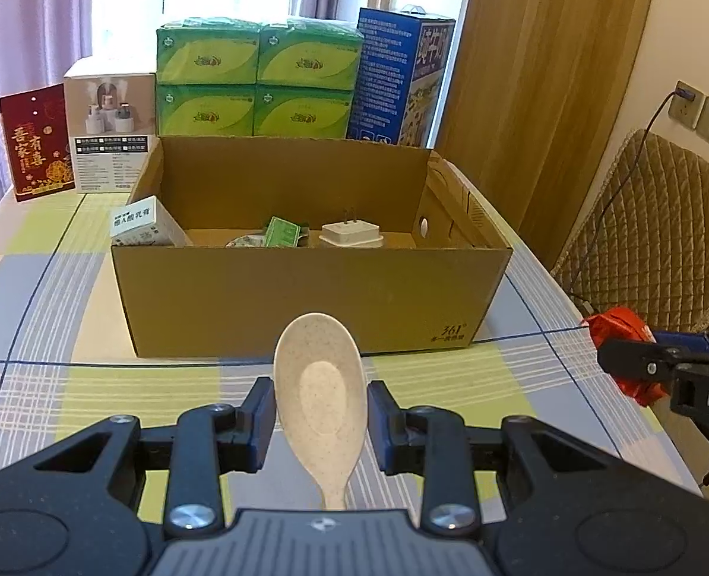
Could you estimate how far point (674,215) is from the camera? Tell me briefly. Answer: Point (674,215) appears at a camera distance of 73.2 centimetres.
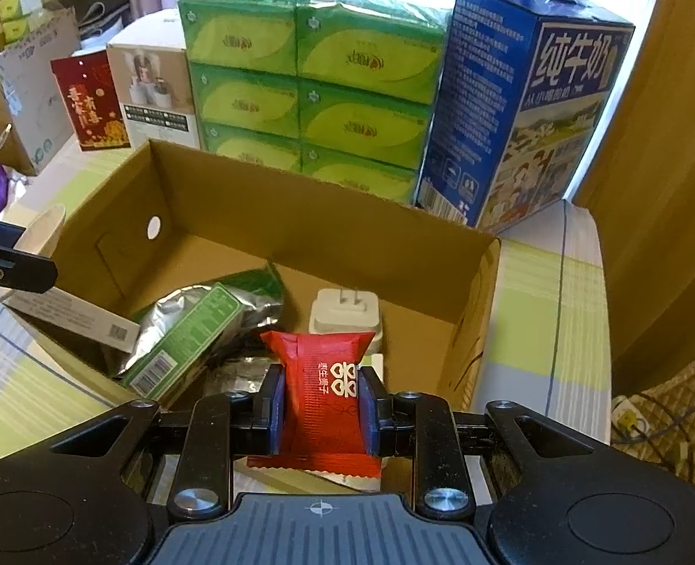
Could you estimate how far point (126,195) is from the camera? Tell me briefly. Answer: Point (126,195) appears at a camera distance of 35.6 centimetres.
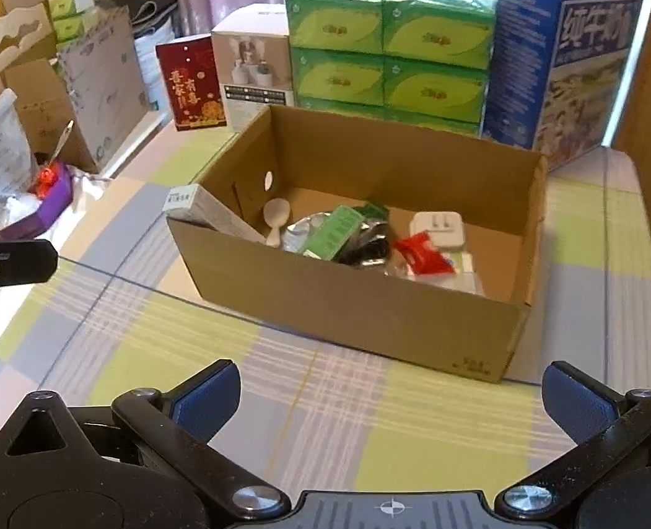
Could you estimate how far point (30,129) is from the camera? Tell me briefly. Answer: Point (30,129) appears at a camera distance of 115.6 centimetres.
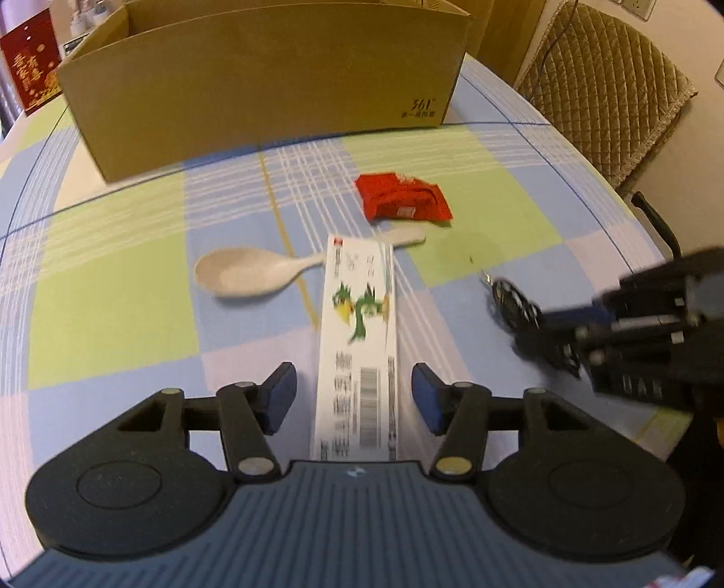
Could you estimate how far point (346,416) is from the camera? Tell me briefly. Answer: Point (346,416) appears at a camera distance of 14.8 centimetres.
